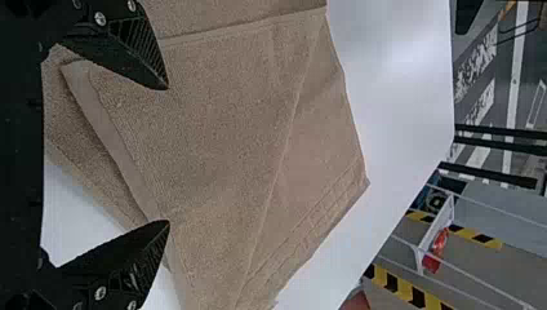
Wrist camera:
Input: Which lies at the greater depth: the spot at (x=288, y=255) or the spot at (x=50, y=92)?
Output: The spot at (x=288, y=255)
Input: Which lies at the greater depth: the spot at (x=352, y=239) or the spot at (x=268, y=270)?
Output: The spot at (x=352, y=239)
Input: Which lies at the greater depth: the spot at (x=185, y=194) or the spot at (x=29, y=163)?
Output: The spot at (x=185, y=194)
